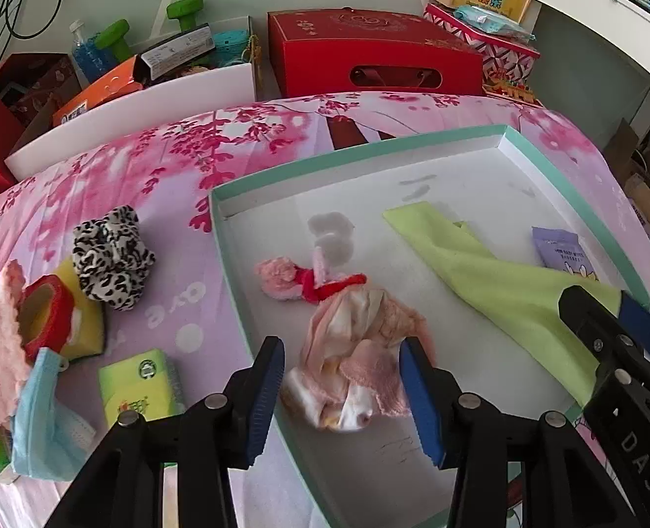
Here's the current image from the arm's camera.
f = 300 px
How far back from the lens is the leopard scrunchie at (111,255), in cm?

Approximately 15.3 centimeters.

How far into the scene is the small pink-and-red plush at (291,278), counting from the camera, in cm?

Approximately 16.6 centimeters.

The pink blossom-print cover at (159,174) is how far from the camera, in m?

Approximately 0.238 meters.

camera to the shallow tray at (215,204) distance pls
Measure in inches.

Approximately 7.6 inches.

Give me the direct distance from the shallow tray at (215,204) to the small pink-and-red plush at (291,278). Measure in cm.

Approximately 7.8 centimeters.

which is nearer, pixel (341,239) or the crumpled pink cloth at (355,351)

The crumpled pink cloth at (355,351).

